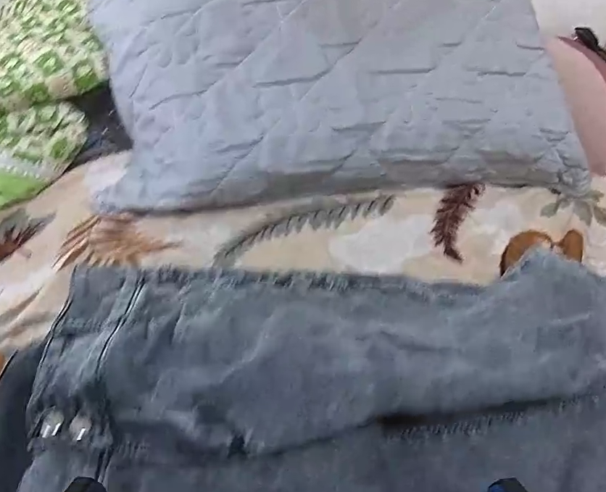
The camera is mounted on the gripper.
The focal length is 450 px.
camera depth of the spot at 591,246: 0.478 metres.
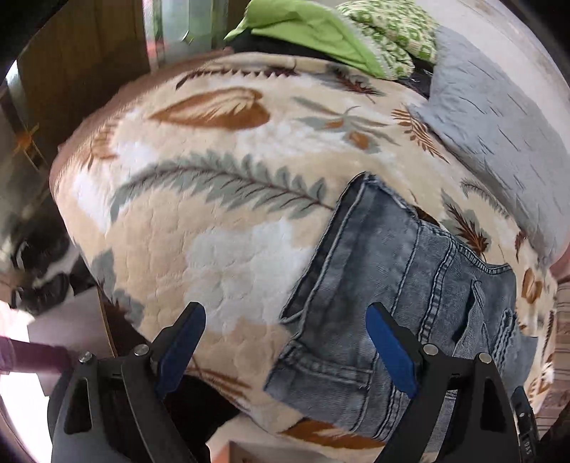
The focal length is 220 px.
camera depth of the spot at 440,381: 0.048 metres.
